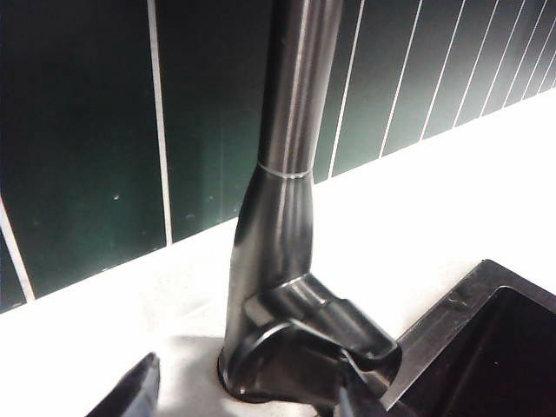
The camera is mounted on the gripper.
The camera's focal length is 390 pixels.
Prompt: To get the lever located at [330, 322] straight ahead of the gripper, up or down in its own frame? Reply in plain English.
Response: In the gripper frame, the vertical direction toward the lever located at [330, 322] is down.

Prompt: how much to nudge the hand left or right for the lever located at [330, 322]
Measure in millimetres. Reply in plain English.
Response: Looks like 28 mm to the right.

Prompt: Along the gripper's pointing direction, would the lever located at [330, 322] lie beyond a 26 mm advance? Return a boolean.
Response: True

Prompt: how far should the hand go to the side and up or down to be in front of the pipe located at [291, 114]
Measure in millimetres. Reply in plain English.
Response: It needs 11 mm to the right and 38 mm up.

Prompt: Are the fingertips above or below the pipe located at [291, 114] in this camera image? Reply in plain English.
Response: The fingertips appear below the pipe located at [291, 114] in the camera image.

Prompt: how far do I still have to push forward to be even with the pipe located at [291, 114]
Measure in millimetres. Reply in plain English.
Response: Approx. 85 mm.

